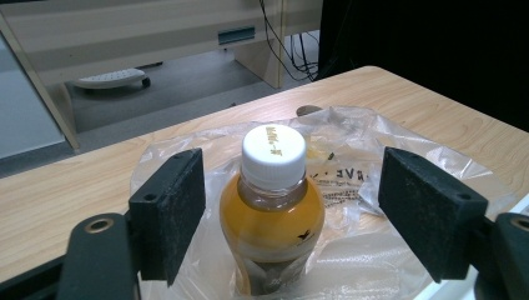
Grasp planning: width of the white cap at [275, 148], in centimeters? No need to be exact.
approx. 3 cm
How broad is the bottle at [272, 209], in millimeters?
approx. 53 mm
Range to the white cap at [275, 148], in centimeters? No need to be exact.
approx. 12 cm
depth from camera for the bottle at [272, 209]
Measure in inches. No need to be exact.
approx. 5 in
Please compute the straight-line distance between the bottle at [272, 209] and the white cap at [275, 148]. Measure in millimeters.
approx. 30 mm
